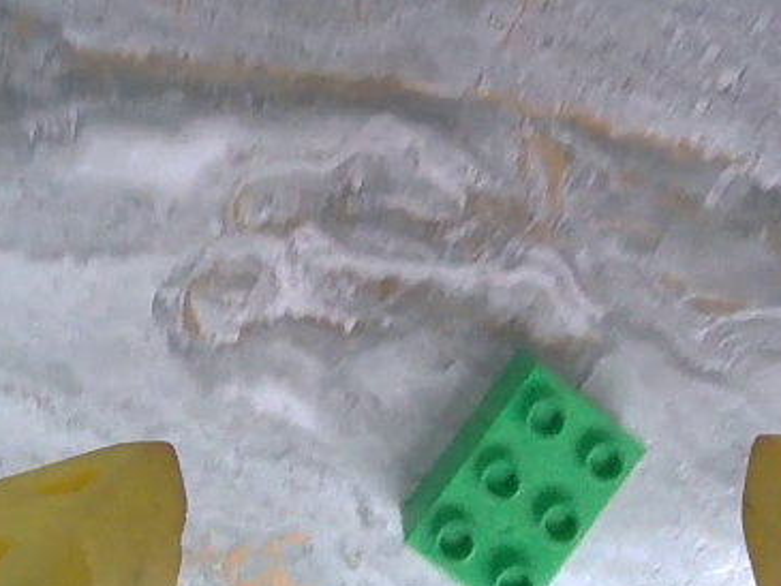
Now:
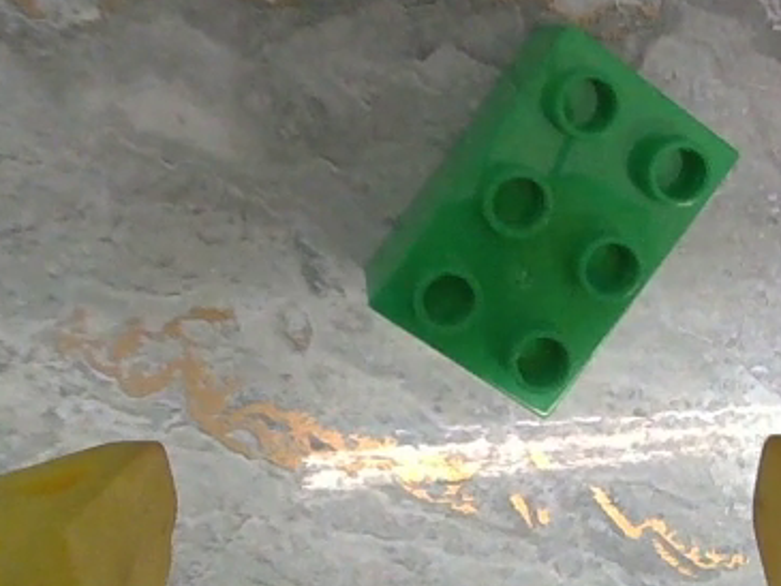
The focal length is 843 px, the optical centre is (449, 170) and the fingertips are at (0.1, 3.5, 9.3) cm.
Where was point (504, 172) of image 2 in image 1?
[493, 456]
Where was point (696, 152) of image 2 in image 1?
[615, 450]
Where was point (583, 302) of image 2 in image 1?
[543, 546]
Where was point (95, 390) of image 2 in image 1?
out of view
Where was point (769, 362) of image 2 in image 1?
out of view
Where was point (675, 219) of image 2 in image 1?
[603, 492]
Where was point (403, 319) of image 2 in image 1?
[424, 549]
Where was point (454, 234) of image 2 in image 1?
[460, 492]
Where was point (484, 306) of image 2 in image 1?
[478, 544]
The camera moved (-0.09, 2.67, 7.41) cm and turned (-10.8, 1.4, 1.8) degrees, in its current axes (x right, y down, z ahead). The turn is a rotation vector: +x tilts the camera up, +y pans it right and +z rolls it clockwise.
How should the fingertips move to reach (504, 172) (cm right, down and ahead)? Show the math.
In image 1: (493, 456)
Lens distortion: small
Without the rotation = (493, 456) rotated by (10.8, -1.4, -1.8) degrees = (477, 286)
Disparity in y = 286 − 172 = 114 px
Pixels from centre = 286 − 170 = 116 px
Depth = (focal length × move down − pixels from centre × move ahead) ÷ disparity = (843 × 2.67 − 116 × 7.41) ÷ 114 = (2250.81 − 859.56) ÷ 114 = 1391.25 ÷ 114 = 12.2 cm
Right of the camera = (x − centre x) × depth ÷ focal length = (504 − 449) × 12.2 ÷ 843 = 0.8 cm
Down from the camera = (y − centre y) × depth ÷ focal length = (172 − 170) × 12.2 ÷ 843 = 0.0 cm
Offset = (right, down, depth) − fingertips = (0.8, 0.0, 12.2) − (0.1, 3.5, 9.3) = (0.7, -3.5, 2.9) cm
Between the fingers? no
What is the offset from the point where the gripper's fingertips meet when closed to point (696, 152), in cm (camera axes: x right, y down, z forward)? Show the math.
In image 1: (615, 450)
Lens distortion: small
Without the rotation = (615, 450) rotated by (10.8, -1.4, -1.8) degrees = (593, 277)
Disparity in y = 277 − 152 = 125 px
Pixels from centre = 277 − 170 = 107 px
Depth = (focal length × move down − pixels from centre × move ahead) ÷ disparity = (843 × 2.67 − 107 × 7.41) ÷ 125 = (2250.81 − 792.87) ÷ 125 = 1457.94 ÷ 125 = 11.7 cm
Right of the camera = (x − centre x) × depth ÷ focal length = (696 − 449) × 11.7 ÷ 843 = 3.4 cm
Down from the camera = (y − centre y) × depth ÷ focal length = (152 − 170) × 11.7 ÷ 843 = -0.2 cm
Offset = (right, down, depth) − fingertips = (3.4, -0.2, 11.7) − (0.1, 3.5, 9.3) = (3.3, -3.7, 2.4) cm
Between the fingers? no
